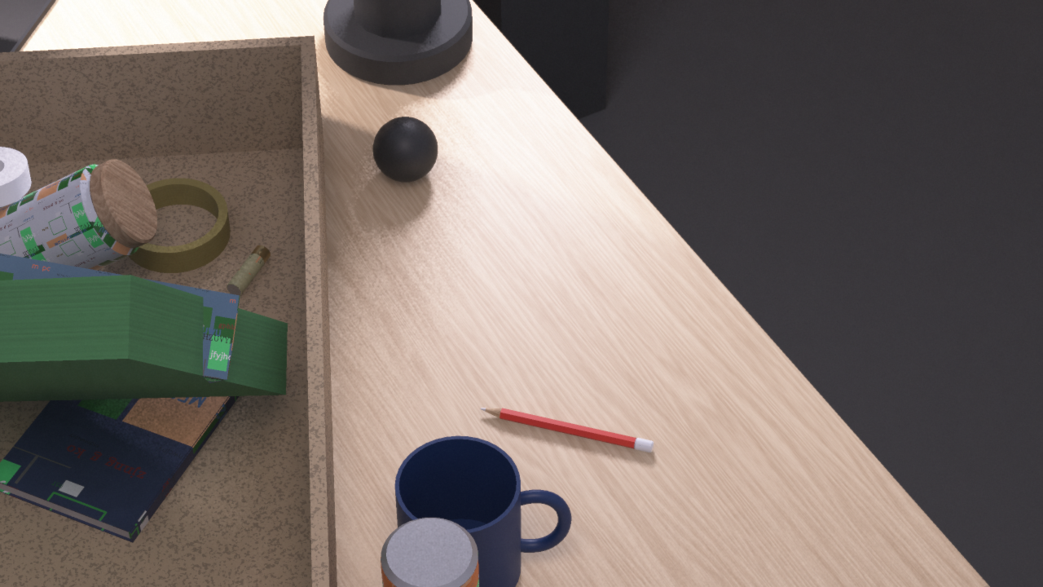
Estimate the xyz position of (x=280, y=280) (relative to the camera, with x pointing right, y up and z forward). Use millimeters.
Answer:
(-201, 11, 1818)

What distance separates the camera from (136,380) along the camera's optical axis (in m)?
1.55

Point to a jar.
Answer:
(81, 218)

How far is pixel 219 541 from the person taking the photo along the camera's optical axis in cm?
162.7

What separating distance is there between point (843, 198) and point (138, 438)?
1579mm

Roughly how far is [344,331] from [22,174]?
11.31 inches

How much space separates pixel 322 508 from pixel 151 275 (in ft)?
1.31

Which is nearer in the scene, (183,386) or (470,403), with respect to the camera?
(183,386)

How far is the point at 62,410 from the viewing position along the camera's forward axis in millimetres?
1701

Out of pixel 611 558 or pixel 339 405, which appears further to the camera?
pixel 339 405

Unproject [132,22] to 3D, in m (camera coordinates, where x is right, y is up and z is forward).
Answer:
(-0.367, 0.256, 2.060)

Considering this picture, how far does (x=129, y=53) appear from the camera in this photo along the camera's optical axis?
1.84 metres

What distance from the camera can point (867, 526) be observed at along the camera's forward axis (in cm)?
164.0

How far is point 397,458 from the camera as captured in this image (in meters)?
1.69

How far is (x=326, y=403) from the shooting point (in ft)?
5.27

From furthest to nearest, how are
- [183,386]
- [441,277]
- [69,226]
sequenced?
[441,277]
[69,226]
[183,386]

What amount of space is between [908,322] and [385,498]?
4.515 ft

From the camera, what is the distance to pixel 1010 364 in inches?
111.48
